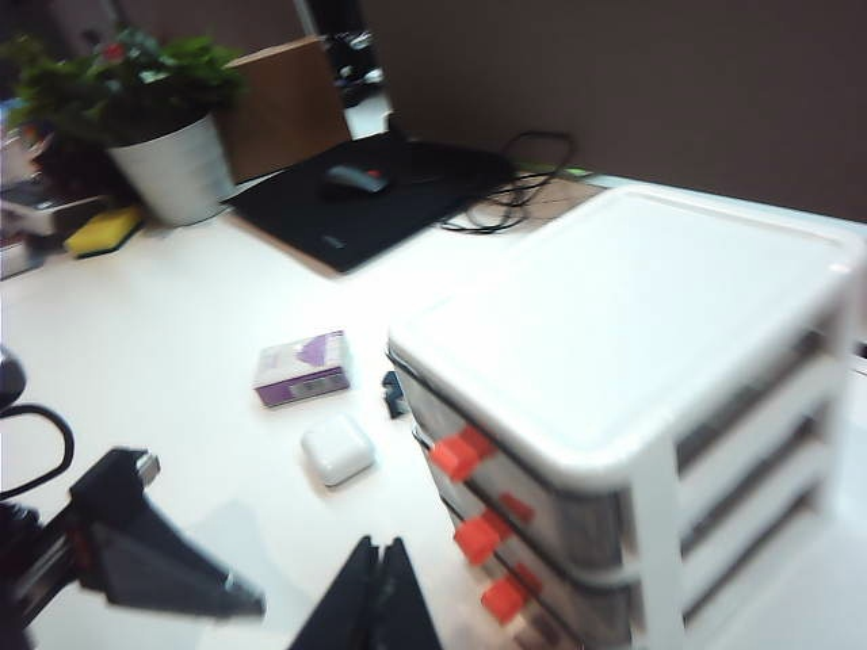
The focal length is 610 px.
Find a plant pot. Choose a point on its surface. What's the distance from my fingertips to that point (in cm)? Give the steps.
Where the fingertips would meet: pixel (383, 562), depth ≈ 9.6 cm
Plant pot: pixel (179, 169), depth ≈ 90.2 cm
Ahead = object depth - fingertip depth = 90.2 - 9.6 = 80.6 cm
Right of the fingertips ≈ -37.2 cm
Down from the fingertips ≈ -26.0 cm
Total distance = √(ahead² + right² + down²) = √(80.6² + (-37.2)² + (-26.0)²) = 92.5 cm
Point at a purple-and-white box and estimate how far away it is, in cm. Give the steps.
Pixel: (302, 369)
Edges: (255, 381), (344, 358)
Span in the image = √((344 - 255)² + (381 - 358)²) = 92 px
Physical span ≈ 7.5 cm
Distance from the camera = focal length · physical span / span in the image = 610 · 7.5 / 92 = 49.7 cm
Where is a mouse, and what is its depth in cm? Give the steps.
Pixel: (344, 182)
Edges: (323, 181), (389, 181)
Span in the image = 389 - 323 = 66 px
Physical span ≈ 9.2 cm
Distance from the camera = focal length · physical span / span in the image = 610 · 9.2 / 66 = 85.0 cm
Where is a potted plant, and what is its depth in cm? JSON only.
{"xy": [140, 98], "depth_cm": 84.0}
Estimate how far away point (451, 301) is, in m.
0.286
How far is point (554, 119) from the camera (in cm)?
70.8
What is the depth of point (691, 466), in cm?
23.0
